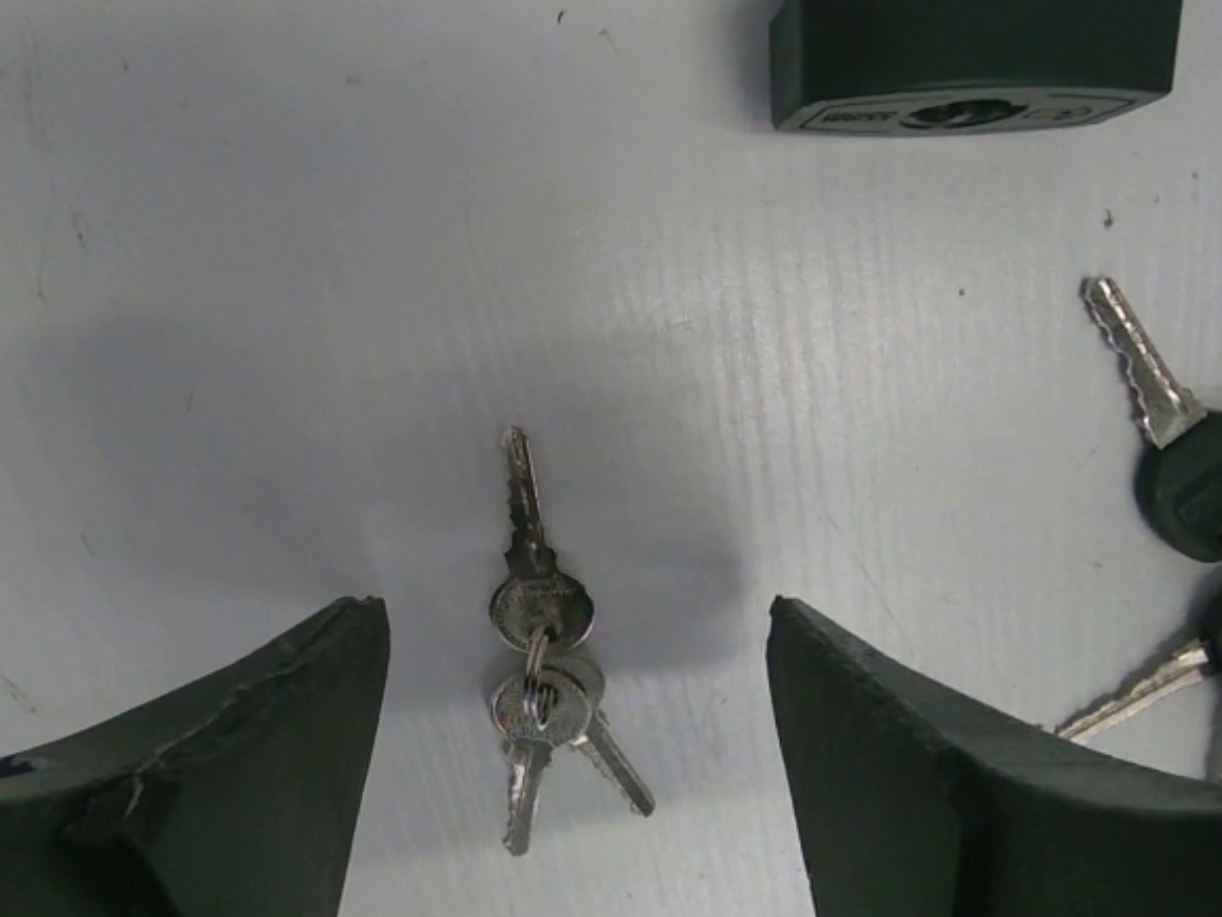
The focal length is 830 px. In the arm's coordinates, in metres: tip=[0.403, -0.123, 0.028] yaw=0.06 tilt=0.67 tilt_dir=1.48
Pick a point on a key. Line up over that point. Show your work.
Key: at (1193, 469)
Where the gripper would land: (570, 601)
Offset right in the picture: about 0.120 m
Offset up in the picture: about 0.025 m
Picture right, in the arm's axes = (cos(yaw), sin(yaw)) = (cos(0.06), sin(0.06)) = (0.998, 0.060)
Picture up, in the arm's axes = (-sin(yaw), cos(yaw)) = (-0.060, 0.998)
Move = offset right * picture right + offset up * picture up = 0.120 * (0.998, 0.060) + 0.025 * (-0.060, 0.998) = (0.118, 0.032) m
Target = tip + move = (0.403, -0.123) + (0.118, 0.032) = (0.521, -0.091) m
Length of the move = sqrt(0.118^2 + 0.032^2) = 0.122 m
Lined up before moving (within 0.02 m)? 0.122 >= 0.02, so no
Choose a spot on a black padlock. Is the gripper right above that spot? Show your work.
Black padlock: at (925, 68)
Where the gripper would land: (570, 601)
Offset right in the picture: about 0.047 m
Offset up in the picture: about 0.086 m
Picture right, in the arm's axes = (cos(yaw), sin(yaw)) = (cos(0.06), sin(0.06)) = (0.998, 0.060)
Picture up, in the arm's axes = (-sin(yaw), cos(yaw)) = (-0.060, 0.998)
Move = offset right * picture right + offset up * picture up = 0.047 * (0.998, 0.060) + 0.086 * (-0.060, 0.998) = (0.042, 0.089) m
Target = tip + move = (0.403, -0.123) + (0.042, 0.089) = (0.445, -0.034) m
Length of the move = sqrt(0.042^2 + 0.089^2) = 0.098 m
Lined up (within 0.02 m)? 0.098 >= 0.02, so no
